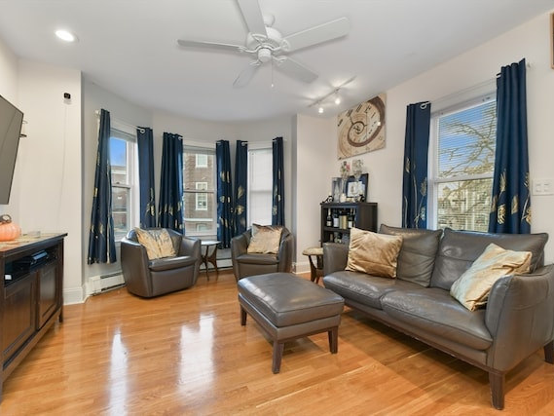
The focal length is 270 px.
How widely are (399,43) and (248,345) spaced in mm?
2985

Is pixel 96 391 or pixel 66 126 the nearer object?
pixel 96 391

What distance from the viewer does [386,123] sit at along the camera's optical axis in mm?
3521

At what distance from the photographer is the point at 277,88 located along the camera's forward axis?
3375 mm

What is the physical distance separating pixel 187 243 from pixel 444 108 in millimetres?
3585

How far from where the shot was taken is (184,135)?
15.0ft

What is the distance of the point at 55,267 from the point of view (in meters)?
2.32

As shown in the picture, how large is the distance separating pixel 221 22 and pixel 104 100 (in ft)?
7.31

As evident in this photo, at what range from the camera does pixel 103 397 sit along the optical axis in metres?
1.54

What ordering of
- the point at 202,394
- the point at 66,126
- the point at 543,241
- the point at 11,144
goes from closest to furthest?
the point at 202,394 < the point at 543,241 < the point at 11,144 < the point at 66,126

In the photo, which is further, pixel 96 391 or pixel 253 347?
pixel 253 347

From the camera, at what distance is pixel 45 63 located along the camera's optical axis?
9.40 ft

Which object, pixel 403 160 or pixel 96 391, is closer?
pixel 96 391

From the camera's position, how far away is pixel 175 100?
3817 millimetres

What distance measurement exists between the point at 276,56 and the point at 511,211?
2403 mm

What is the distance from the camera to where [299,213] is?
14.3 feet

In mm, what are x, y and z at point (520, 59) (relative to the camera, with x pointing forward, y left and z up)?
(2244, -2075, 1261)

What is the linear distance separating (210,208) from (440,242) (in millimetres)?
3652

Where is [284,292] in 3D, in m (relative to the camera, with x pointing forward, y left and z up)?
(1.99, -0.06, -0.63)

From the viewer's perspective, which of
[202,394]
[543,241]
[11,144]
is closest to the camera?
[202,394]

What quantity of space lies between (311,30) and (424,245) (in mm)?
2086

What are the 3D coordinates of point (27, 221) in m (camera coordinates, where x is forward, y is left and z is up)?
(2.84, 2.64, -0.14)

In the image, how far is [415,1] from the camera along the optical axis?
1.95 metres
